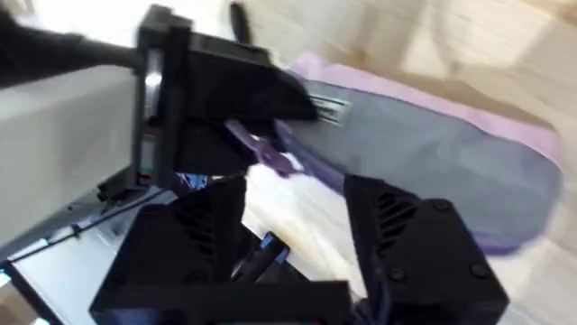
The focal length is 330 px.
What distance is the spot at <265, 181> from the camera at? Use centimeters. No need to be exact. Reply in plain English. Roughly 47 centimeters.
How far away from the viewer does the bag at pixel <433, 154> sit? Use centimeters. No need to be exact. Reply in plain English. Depth: 22 centimeters.
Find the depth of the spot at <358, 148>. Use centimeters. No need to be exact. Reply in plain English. 24 centimeters, roughly.
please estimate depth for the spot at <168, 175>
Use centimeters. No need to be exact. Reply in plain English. Its depth is about 21 centimeters.
